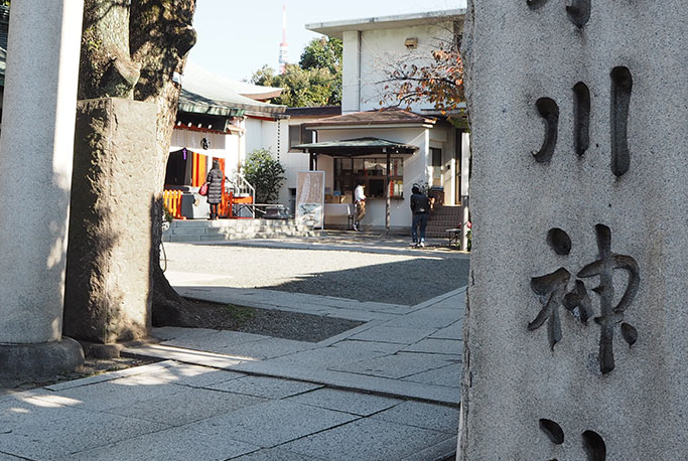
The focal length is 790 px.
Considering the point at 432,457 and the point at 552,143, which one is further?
the point at 432,457

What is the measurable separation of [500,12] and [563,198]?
0.72 metres

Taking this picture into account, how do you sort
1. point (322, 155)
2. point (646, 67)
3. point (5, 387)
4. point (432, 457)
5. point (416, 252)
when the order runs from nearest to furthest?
1. point (646, 67)
2. point (432, 457)
3. point (5, 387)
4. point (416, 252)
5. point (322, 155)

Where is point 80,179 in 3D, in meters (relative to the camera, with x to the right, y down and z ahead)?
(-2.41, -0.47, 7.16)

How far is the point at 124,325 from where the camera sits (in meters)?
7.20

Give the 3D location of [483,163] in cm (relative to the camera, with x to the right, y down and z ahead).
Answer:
(51, -25, 291)

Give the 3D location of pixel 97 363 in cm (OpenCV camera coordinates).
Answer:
(-208, 112, 670)

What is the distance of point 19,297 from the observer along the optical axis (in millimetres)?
6214

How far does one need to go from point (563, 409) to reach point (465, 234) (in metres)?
18.9

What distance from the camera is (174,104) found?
8.49 m

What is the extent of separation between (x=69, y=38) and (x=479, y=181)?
4.77m

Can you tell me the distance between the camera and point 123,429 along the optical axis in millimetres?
4865

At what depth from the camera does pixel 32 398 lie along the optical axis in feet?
18.3

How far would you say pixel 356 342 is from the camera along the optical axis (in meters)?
8.00

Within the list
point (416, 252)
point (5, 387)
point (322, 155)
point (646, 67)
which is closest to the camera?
point (646, 67)

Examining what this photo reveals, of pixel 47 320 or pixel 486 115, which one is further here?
pixel 47 320

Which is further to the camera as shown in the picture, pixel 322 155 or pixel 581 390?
pixel 322 155

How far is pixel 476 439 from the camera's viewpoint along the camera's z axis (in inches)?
114

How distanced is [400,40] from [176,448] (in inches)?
1026

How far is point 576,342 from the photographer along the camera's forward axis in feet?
8.89

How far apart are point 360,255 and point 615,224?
15.5 meters

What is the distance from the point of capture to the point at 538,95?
2.80 meters

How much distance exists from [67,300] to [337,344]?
8.46ft
